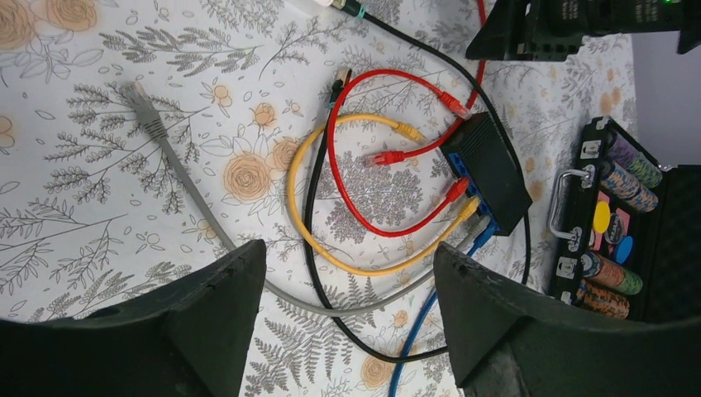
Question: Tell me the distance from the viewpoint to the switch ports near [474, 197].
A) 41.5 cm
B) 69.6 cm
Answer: A

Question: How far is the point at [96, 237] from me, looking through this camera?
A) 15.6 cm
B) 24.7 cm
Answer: B

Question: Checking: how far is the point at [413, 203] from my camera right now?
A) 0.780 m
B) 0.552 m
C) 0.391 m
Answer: C

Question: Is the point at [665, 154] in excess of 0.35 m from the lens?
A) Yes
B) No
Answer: A

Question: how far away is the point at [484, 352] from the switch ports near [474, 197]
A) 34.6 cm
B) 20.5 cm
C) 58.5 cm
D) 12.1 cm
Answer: A

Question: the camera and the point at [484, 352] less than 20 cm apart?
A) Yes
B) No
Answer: A

